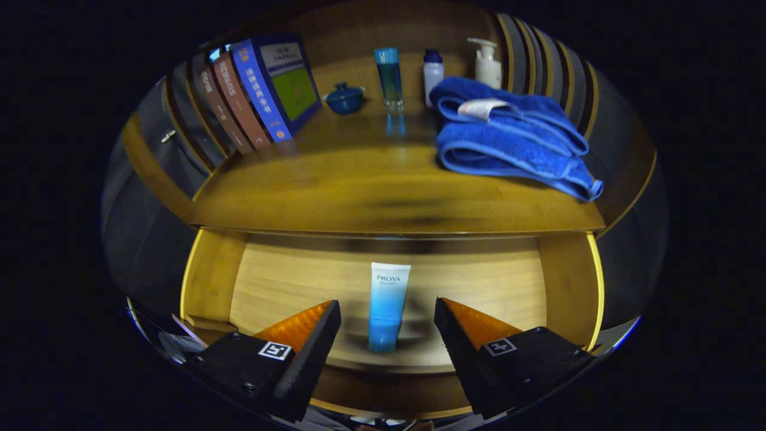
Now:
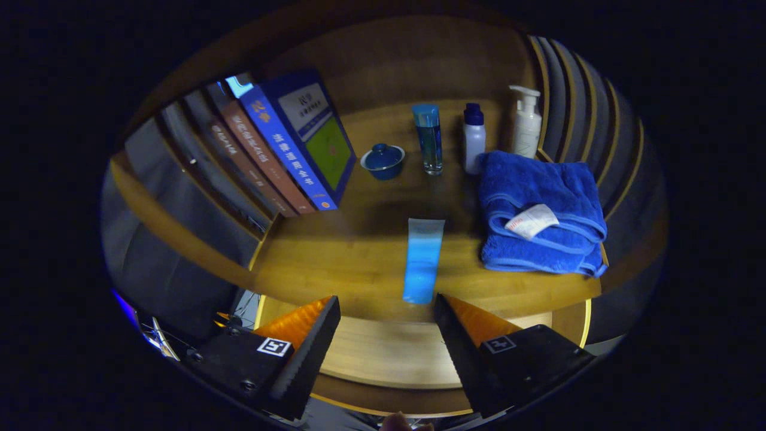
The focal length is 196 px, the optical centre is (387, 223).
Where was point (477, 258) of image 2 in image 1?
[435, 161]
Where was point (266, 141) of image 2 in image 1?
[239, 76]
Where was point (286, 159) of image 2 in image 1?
[252, 89]
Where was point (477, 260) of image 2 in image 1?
[435, 162]
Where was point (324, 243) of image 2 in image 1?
[270, 166]
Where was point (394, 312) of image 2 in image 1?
[327, 218]
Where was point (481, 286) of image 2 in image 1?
[442, 188]
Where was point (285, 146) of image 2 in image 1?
[253, 78]
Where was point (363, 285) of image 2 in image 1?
[297, 194]
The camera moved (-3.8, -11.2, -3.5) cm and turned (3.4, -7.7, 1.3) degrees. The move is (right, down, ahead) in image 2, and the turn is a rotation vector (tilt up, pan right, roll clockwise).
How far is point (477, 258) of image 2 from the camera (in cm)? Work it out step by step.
Same point in image 1: (435, 161)
Lens distortion: too large to triangulate
Estimated depth ≈ 22.4 cm
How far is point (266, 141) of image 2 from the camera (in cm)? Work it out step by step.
Same point in image 1: (239, 76)
Lens distortion: too large to triangulate
Estimated depth ≈ 21.4 cm
